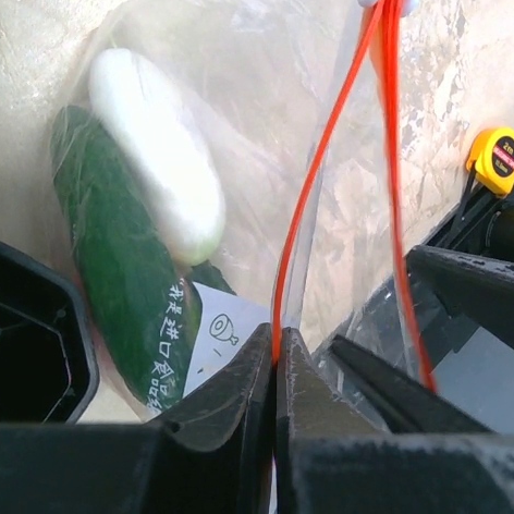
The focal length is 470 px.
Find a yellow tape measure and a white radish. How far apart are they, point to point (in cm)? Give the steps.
Yellow tape measure: pixel (494, 159), depth ≈ 45.3 cm
White radish: pixel (138, 126), depth ≈ 28.9 cm
Difference in the image plane ≈ 28.7 cm
Depth difference = 45.3 - 28.9 = 16.4 cm
Distance = √(difference in the image plane² + depth difference²) = √(28.7² + 16.4²) = 33.1 cm
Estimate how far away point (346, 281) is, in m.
0.417
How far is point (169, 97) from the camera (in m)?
0.302
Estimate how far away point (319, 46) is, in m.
0.353
